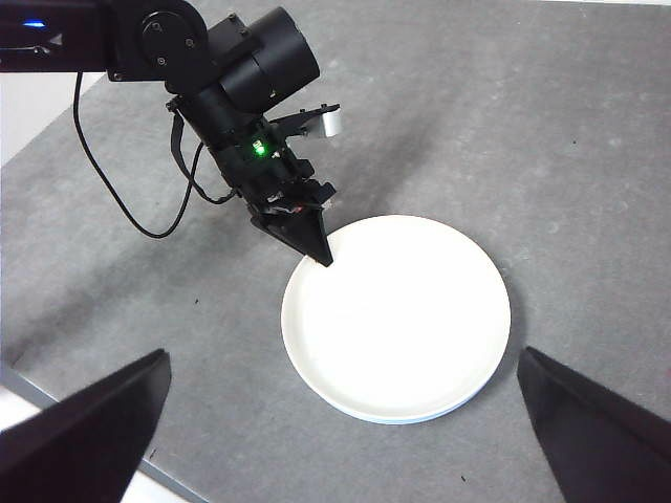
Determine if the blue plate at (420, 416) is positioned left of the end effector. Write 1 for yes and 0 for no. 0
State the lateral offset of the white plate at (398, 314) with respect to the gripper tips. Give it in inches. Roughly 2.1 inches to the right.
How far ahead of your fingertips is the blue plate at (420, 416), counting only the way the gripper faces, in inches? About 8.1 inches.
Is the gripper going to be short of the white plate at (398, 314) even after moving 6.5 inches in the direction it points? Write 1 for yes and 0 for no. 1
How far vertically does the blue plate at (420, 416) sit from the gripper's forward line, in the gripper's own frame, in inches? Jog 7.6 inches down.
